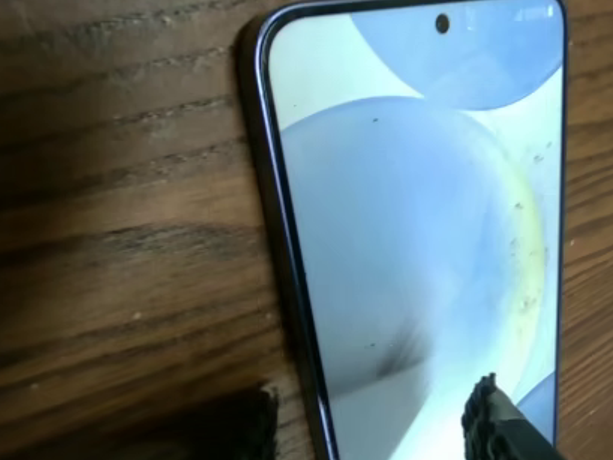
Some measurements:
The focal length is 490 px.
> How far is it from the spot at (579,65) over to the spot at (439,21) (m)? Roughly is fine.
about 0.06 meters
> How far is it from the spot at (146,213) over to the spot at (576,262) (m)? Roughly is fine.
about 0.13 meters
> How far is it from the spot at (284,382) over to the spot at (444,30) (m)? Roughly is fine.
about 0.08 meters
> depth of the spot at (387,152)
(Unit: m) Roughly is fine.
about 0.09 meters
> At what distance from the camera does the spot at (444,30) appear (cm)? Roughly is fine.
about 9 centimeters
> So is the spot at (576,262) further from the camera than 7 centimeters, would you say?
yes
